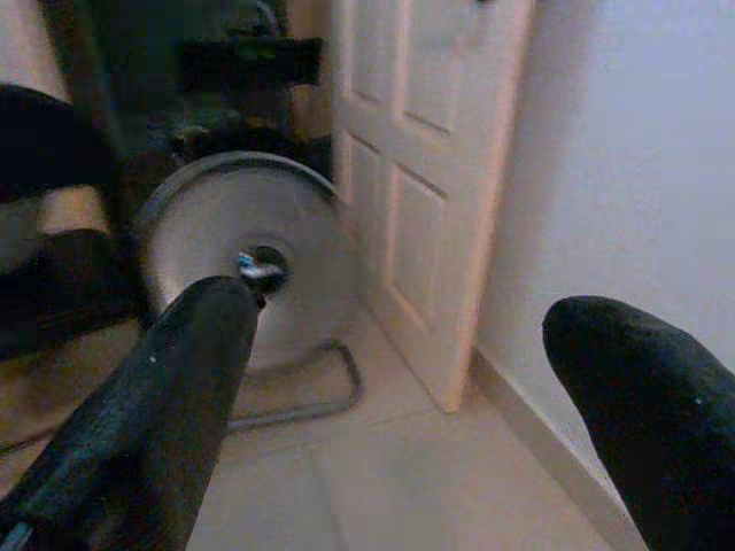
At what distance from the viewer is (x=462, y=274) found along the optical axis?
2.818ft

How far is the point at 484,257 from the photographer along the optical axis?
0.827 meters

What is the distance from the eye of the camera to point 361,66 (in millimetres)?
1098

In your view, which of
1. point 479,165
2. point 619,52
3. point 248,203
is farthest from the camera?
point 248,203

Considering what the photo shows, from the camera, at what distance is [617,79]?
638mm

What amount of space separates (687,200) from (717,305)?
0.135 m

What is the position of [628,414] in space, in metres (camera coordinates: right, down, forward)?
(0.042, 0.023, 0.074)

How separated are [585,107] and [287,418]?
0.797 m

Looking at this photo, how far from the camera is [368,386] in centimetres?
107.9

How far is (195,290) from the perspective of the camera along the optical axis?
0.093 metres

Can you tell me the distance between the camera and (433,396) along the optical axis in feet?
3.416

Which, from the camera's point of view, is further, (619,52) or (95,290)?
(95,290)

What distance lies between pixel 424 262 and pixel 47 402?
860mm

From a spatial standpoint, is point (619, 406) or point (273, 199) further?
point (273, 199)

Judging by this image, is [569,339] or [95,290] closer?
[569,339]

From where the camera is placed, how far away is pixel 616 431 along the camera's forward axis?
0.078 meters

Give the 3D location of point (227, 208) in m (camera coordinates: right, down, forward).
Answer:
(-0.266, -0.118, 0.885)

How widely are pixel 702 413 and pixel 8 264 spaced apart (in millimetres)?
1011

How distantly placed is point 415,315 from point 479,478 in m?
0.360

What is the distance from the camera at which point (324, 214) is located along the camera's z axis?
94.2 cm

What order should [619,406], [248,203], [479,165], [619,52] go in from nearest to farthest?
[619,406] < [619,52] < [479,165] < [248,203]

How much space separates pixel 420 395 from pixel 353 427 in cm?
17.8

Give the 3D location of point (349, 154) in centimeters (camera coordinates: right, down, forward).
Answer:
(-5.0, -31.4, 126.0)
